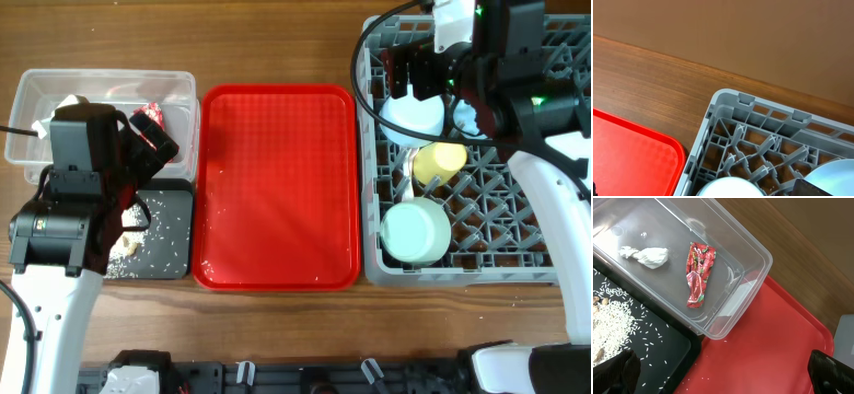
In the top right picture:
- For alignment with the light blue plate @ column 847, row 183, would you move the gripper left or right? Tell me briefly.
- Right, as far as I can tell.
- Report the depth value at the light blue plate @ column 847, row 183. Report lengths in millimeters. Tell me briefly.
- It's roughly 281 millimetres from the lens.
